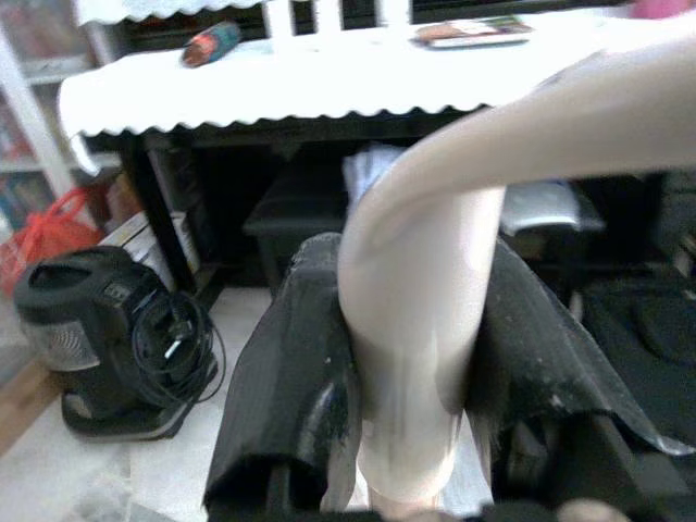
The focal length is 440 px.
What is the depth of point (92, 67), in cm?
126.5
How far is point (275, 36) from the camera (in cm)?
84.7
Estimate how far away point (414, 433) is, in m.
0.076
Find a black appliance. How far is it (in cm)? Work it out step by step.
Pixel: (126, 343)
Edges: (83, 250), (167, 437)
Size in the image = √((167 − 83)² + (437 − 250)²) = 205 px
Real size ≈ 44.1 cm
Distance from the camera = focal length × real size / size in the image = 440 × 44.1 / 205 = 94.7 cm
